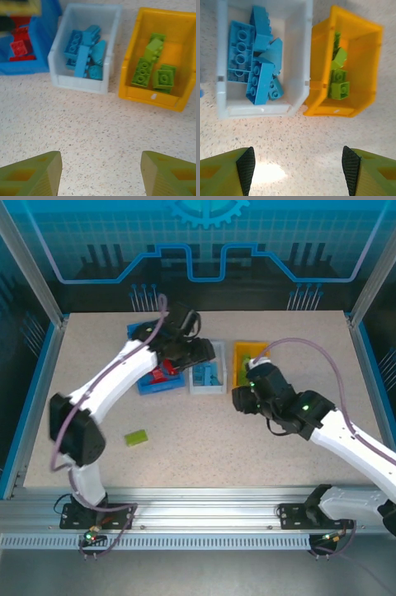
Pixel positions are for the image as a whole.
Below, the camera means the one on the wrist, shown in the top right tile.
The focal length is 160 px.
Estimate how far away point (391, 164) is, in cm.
6.9
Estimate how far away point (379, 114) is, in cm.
42.0
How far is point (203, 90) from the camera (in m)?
0.240
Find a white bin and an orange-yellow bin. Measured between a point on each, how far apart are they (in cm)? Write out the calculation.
White bin: at (254, 111), depth ≈ 23.4 cm
Orange-yellow bin: at (341, 111), depth ≈ 30.9 cm
Offset across the image ≈ 15.1 cm
Depth offset = 30.9 − 23.4 = 7.5 cm
Distance = √(offset across the image² + depth offset²) = √(15.1² + 7.5²) = 16.9 cm
